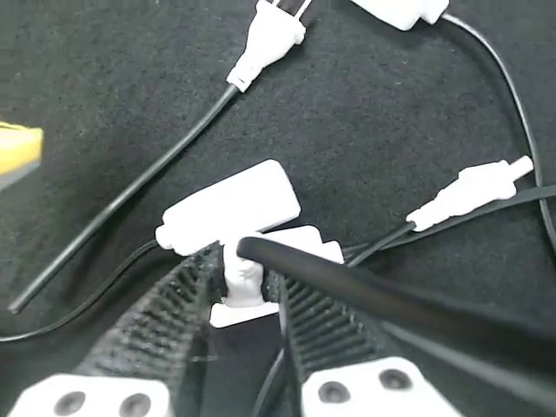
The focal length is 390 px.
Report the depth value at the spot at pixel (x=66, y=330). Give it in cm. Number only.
16.4
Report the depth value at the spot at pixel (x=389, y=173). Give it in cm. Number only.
17.0
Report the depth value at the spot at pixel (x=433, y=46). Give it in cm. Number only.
18.0
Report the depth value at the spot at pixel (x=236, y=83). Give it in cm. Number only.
17.8
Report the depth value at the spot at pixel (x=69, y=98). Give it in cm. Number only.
18.4
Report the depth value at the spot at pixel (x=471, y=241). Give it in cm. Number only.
16.3
